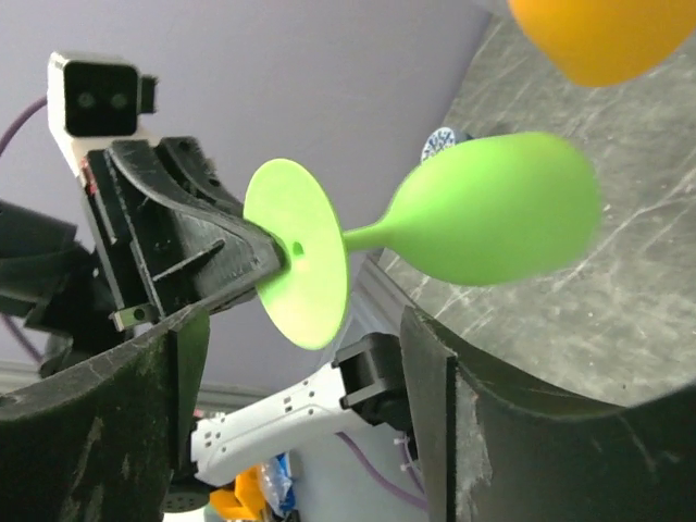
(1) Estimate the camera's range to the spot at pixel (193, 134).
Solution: 61.1 cm
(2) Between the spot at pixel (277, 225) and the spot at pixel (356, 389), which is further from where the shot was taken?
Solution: The spot at pixel (356, 389)
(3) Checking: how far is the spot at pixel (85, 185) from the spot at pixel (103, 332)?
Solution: 12.1 cm
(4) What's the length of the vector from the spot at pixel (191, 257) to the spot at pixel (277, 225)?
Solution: 5.5 cm
